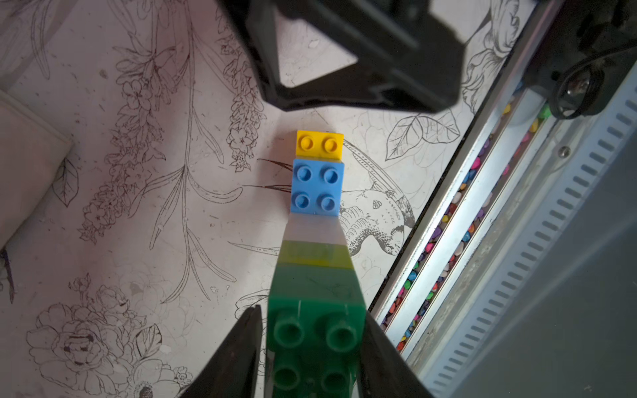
measured fingertip distance to the giraffe:
7.0 cm
